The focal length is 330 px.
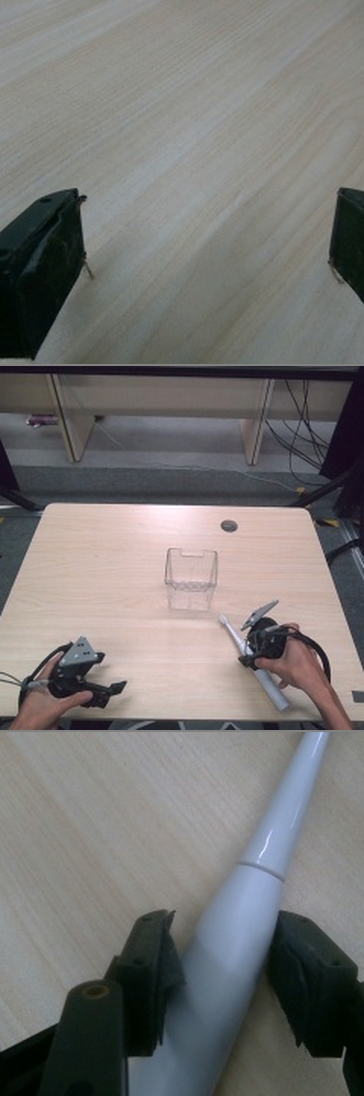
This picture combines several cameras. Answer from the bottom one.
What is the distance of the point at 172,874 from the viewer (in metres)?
0.12

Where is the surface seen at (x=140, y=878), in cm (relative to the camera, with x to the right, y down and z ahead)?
(-1.5, -1.3, 11.9)

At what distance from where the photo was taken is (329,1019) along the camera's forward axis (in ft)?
0.23

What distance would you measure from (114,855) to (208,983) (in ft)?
0.20

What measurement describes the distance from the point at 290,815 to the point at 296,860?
16 millimetres

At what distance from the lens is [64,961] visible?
119mm

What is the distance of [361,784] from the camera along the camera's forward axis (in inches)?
4.52

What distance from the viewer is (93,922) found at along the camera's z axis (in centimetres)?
11.9

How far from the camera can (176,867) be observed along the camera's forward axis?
118 mm

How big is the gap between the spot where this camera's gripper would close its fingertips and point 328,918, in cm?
4.0

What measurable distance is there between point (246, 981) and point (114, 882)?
0.198 feet

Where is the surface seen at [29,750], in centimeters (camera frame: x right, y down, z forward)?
(-5.7, -6.2, 12.5)

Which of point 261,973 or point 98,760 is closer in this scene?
point 261,973

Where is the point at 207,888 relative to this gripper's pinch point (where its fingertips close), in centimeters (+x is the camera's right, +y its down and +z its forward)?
(-0.3, -1.7, 0.5)

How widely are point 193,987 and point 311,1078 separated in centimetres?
6.1

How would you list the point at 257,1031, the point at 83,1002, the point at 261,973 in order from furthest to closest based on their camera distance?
the point at 257,1031
the point at 261,973
the point at 83,1002

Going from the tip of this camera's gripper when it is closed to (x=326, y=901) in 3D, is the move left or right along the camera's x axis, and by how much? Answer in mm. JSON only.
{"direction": "right", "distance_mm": 39}

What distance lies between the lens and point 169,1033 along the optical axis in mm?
84

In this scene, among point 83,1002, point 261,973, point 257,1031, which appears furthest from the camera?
point 257,1031

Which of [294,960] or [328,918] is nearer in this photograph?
[294,960]

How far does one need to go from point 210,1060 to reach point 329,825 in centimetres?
8.8

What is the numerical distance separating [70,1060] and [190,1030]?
0.122ft

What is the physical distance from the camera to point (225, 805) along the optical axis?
11.8 centimetres

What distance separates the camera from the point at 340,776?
0.12 meters

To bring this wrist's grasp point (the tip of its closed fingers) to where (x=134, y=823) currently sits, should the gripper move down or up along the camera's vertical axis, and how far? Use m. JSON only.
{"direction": "up", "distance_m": 0.041}

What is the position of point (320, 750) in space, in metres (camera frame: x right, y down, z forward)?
(0.048, -0.056, 0.112)

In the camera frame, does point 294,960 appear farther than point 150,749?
No
